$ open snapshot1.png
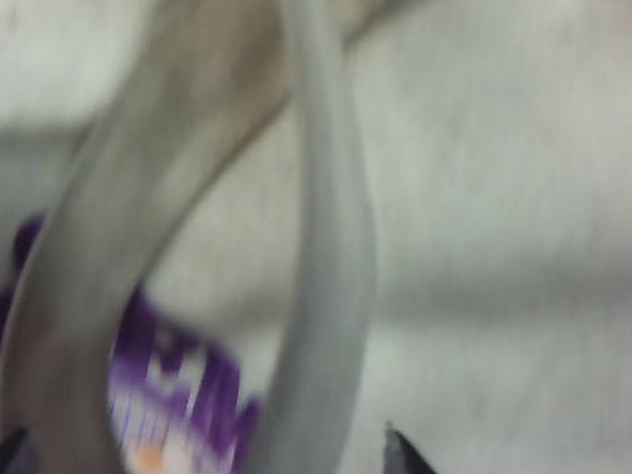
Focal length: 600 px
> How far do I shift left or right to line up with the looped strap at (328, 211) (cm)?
2.3 right
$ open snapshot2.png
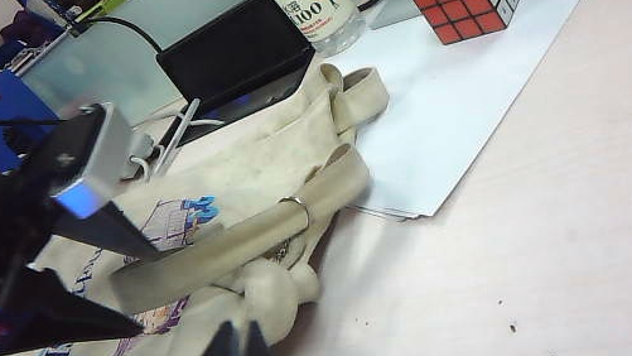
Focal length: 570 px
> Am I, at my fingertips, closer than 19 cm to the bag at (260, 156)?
nope
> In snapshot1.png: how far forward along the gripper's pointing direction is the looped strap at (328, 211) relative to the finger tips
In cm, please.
5.6
